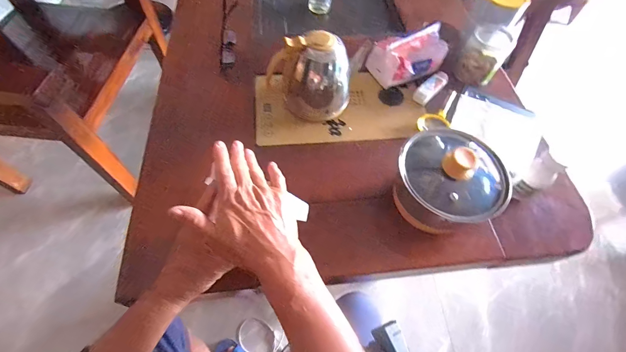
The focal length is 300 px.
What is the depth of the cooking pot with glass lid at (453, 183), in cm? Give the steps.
Edges: (393, 187), (513, 187)
Real span ≈ 19.0 cm
Apparent span = 513 − 393 = 120 px
Depth = focal length × real span ÷ apparent span = 300 × 19.0 ÷ 120 = 47.5 cm
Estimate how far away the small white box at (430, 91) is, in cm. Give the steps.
Edges: (415, 101), (445, 73)
Real span ≈ 9.3 cm
Apparent span = √((445 − 415)² + (101 − 73)²) = 41 px
Depth = focal length × real span ÷ apparent span = 300 × 9.3 ÷ 41 = 68.0 cm
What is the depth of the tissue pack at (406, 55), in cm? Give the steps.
Edges: (367, 69), (447, 43)
Real span ≈ 18.5 cm
Apparent span = √((447 − 367)² + (69 − 43)²) = 84 px
Depth = focal length × real span ÷ apparent span = 300 × 18.5 ÷ 84 = 66.1 cm
